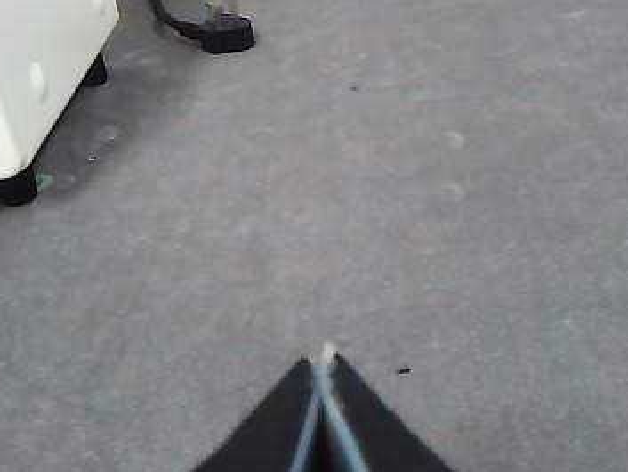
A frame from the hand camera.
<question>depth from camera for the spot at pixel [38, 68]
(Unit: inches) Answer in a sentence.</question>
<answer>Along the camera's viewing axis, the spot at pixel [38, 68] is 16.0 in out.</answer>
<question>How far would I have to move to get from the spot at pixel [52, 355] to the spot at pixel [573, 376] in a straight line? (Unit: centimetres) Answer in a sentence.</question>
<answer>Going straight from the spot at pixel [52, 355] to the spot at pixel [573, 376] covers 19.8 cm.</answer>
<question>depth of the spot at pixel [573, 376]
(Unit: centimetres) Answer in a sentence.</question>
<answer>The spot at pixel [573, 376] is at a depth of 28.5 cm.</answer>
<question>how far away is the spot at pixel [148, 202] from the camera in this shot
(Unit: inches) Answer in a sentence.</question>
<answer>From the viewpoint of this photo, the spot at pixel [148, 202] is 16.0 in away.</answer>
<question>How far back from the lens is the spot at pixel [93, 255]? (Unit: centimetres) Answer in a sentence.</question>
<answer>From where the picture was taken, the spot at pixel [93, 255] is about 37.2 cm away.</answer>
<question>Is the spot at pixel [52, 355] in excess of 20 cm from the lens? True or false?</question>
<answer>True</answer>
